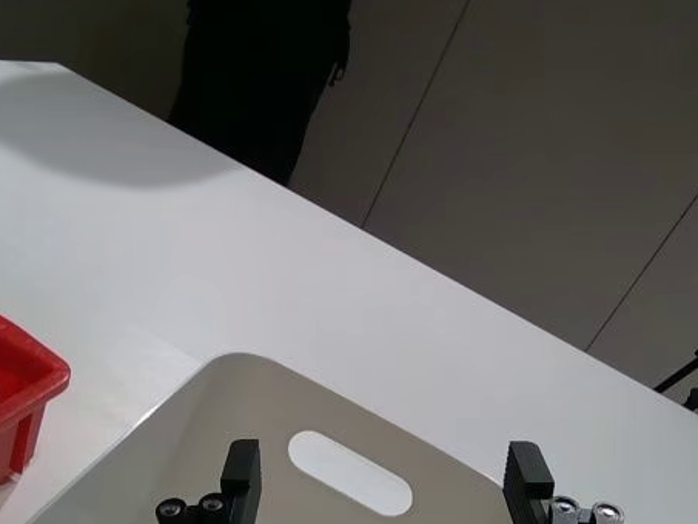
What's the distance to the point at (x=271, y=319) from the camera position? approx. 628mm
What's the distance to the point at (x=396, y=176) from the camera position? approx. 1989mm
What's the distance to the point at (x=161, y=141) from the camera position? approx. 903mm
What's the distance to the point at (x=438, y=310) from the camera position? approx. 784mm
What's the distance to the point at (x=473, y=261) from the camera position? approx. 2017mm
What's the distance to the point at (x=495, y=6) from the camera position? approx. 1709mm
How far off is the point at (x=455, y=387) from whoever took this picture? approx. 654mm
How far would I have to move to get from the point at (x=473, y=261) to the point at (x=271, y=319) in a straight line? approx. 1475mm
